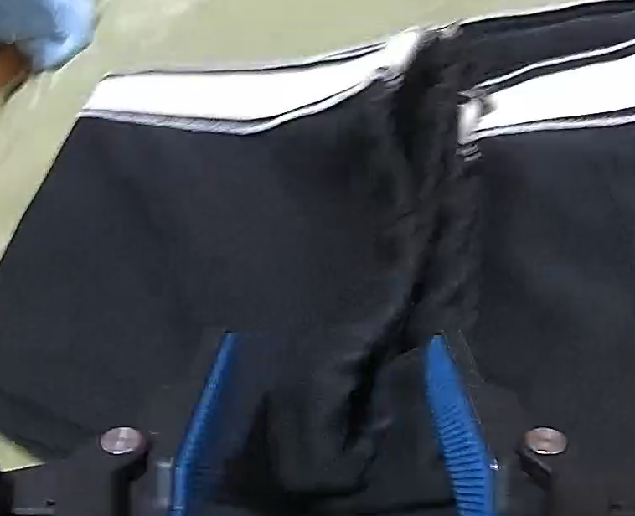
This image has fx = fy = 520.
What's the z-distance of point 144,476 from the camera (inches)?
2.9
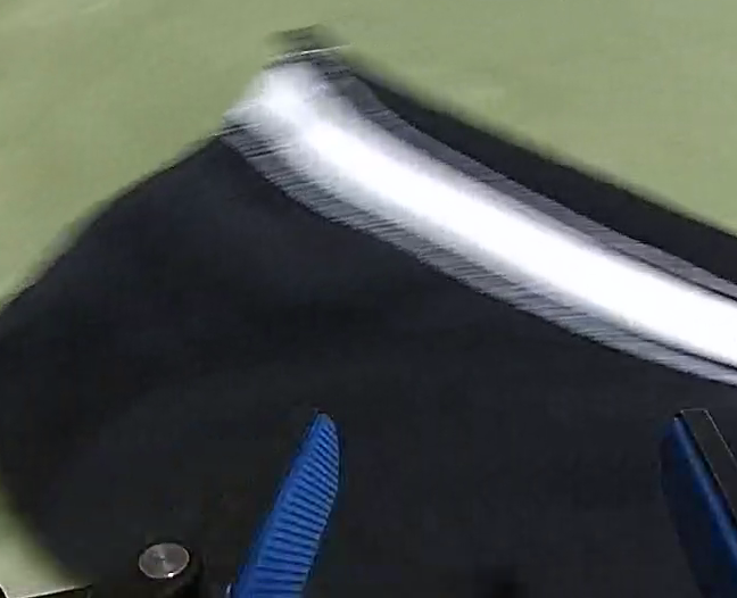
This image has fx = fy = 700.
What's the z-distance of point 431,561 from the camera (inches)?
7.6
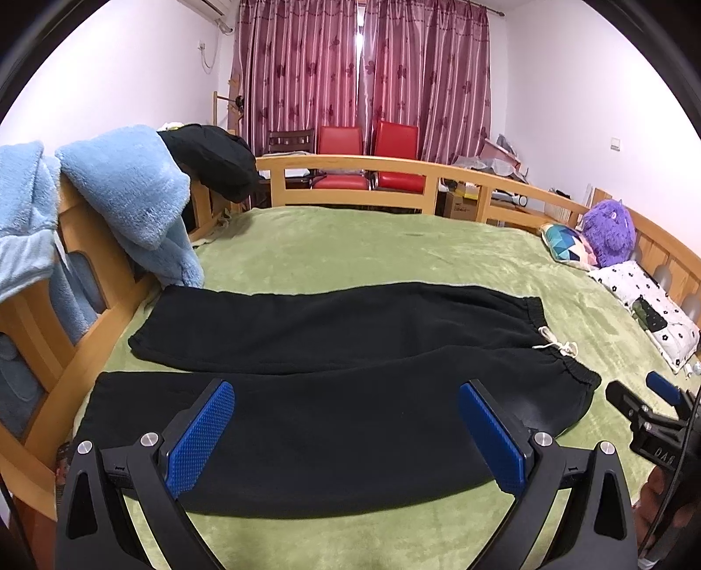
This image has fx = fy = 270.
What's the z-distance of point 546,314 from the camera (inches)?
23.7
